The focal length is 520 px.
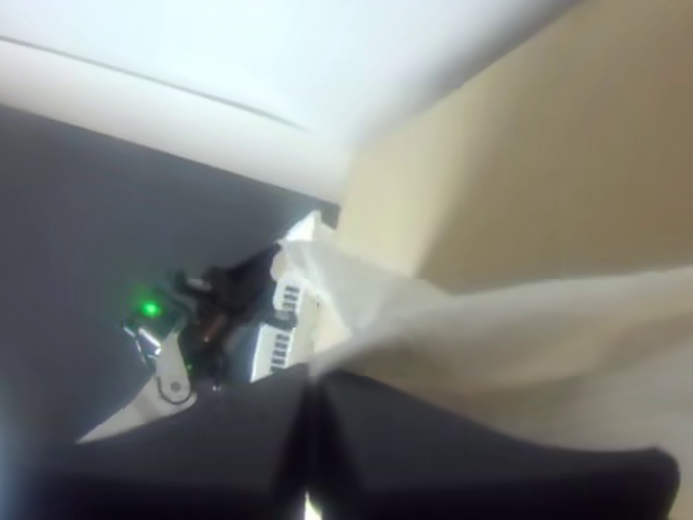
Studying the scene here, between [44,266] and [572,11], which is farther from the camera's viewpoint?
[44,266]

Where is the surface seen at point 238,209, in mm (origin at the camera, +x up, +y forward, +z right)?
(181, 1856, -389)

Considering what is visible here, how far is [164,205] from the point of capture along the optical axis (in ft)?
5.722

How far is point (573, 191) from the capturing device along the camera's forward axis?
16.56 inches

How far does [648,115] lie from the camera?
353 mm

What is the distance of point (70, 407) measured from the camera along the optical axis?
152.6 centimetres

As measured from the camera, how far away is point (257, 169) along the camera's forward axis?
177.9 centimetres

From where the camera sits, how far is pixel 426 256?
2.081 feet

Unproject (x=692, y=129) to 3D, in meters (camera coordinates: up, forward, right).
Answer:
(0.091, 0.309, 0.253)

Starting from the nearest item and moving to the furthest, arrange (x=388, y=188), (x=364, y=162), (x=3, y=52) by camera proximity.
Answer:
(x=388, y=188) → (x=364, y=162) → (x=3, y=52)

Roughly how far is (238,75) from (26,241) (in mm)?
988

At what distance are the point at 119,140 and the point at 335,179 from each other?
2.568 feet

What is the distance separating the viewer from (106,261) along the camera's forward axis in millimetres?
1638

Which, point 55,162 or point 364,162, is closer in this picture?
point 364,162

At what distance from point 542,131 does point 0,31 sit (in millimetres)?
1259

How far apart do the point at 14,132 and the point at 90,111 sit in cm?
34.7

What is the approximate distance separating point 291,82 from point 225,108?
27.9cm

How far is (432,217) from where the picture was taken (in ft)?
2.112

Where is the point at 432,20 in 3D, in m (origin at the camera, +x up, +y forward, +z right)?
(0.409, 0.819, 0.153)

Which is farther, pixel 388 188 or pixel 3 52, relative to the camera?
pixel 3 52

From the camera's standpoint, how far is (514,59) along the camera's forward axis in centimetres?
54.7

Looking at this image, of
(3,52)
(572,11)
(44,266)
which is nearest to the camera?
(572,11)

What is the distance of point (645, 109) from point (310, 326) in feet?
2.249
